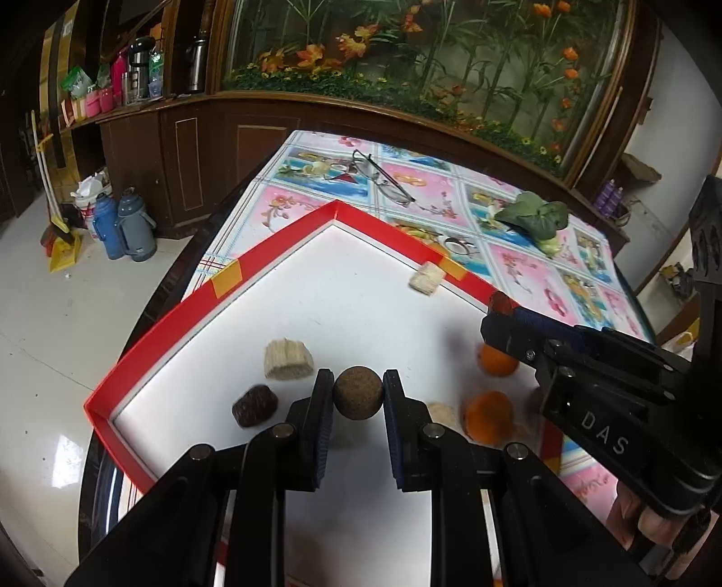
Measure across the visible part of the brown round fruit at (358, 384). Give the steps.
True span ≈ 2.3 cm
Opposite edges: (358, 365), (358, 420)
Span in the image = 420 - 365 = 55 px
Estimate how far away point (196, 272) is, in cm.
17.8
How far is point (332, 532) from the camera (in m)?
0.103
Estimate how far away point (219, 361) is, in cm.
14.4
